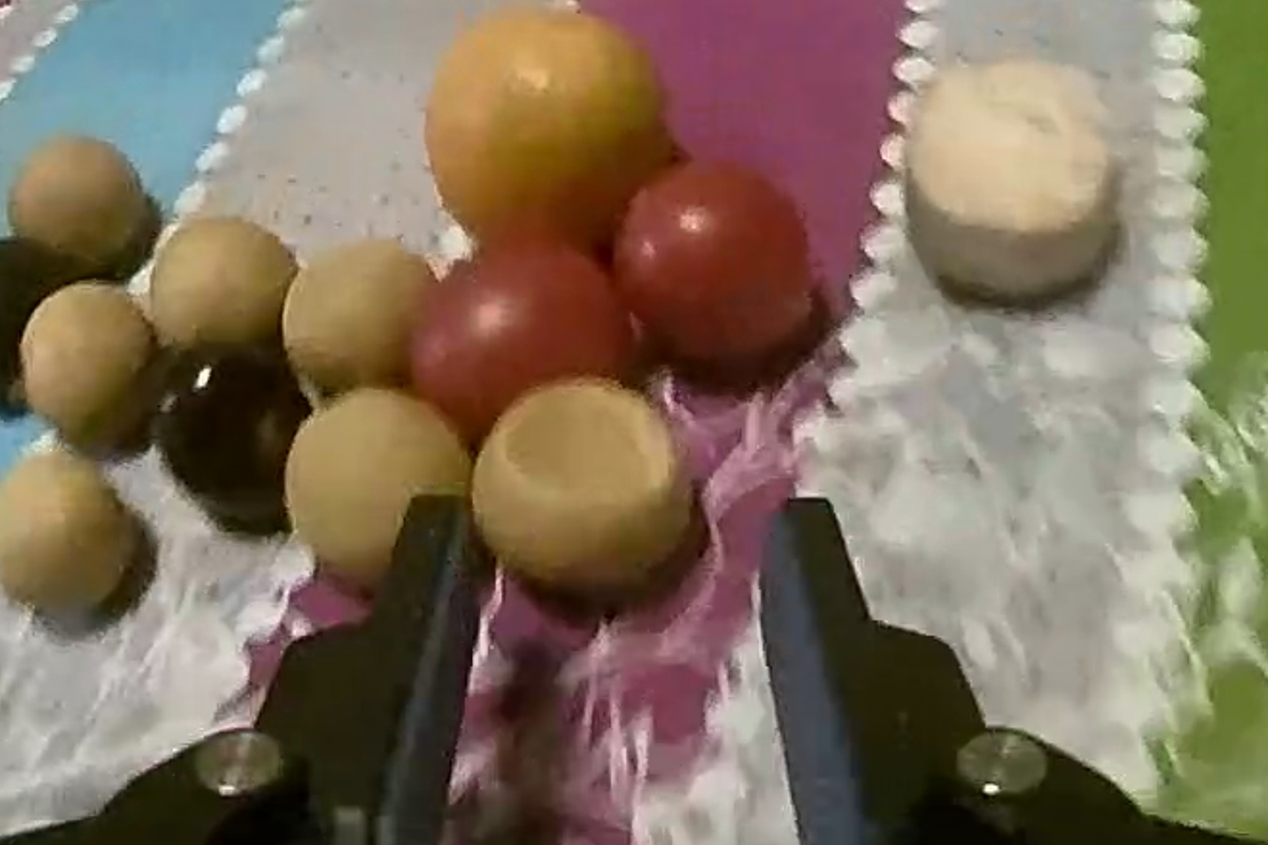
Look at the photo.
- Scanning the photo from top to bottom, which of the orange at [546, 121] or the tan fruit at [583, 511] would you reach last?
A. the tan fruit
B. the orange
- A.
- Scanning upward from the bottom edge of the image, which of the orange at [546, 121] or the tan fruit at [583, 511] do you hit first?
A. the orange
B. the tan fruit
- B.
